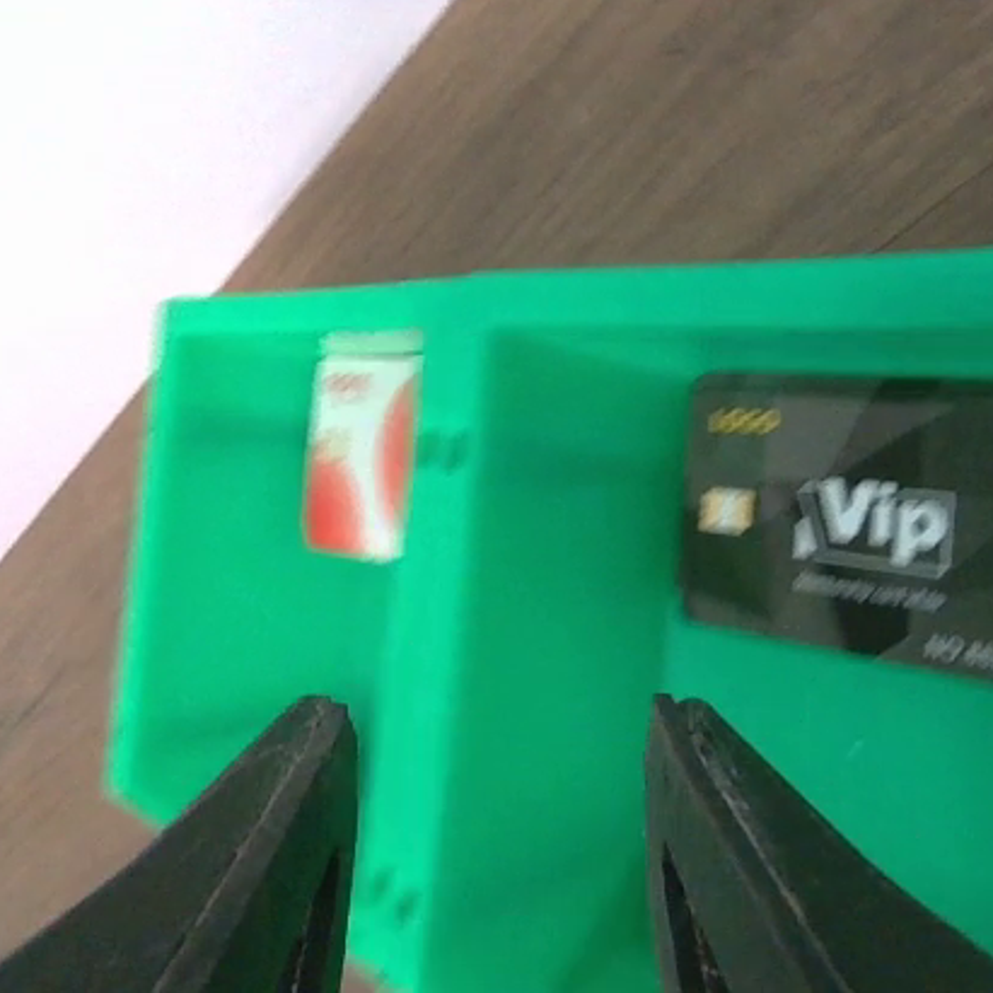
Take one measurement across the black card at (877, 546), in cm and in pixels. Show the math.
Real span ≈ 5.6 cm
Edges: (871, 655), (888, 380)
Span in pixels = √((888 - 871)² + (655 - 380)²) = 276 px
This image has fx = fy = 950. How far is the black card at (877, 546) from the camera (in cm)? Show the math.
Depth = focal length · real span / span in pixels = 950 · 5.6 / 276 = 19.3 cm
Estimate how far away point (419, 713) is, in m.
0.184
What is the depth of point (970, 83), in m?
0.203
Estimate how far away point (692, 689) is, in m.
0.230
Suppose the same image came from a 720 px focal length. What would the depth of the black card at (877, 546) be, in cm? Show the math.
Depth = focal length · real span / span in pixels = 720 · 5.6 / 276 = 14.6 cm
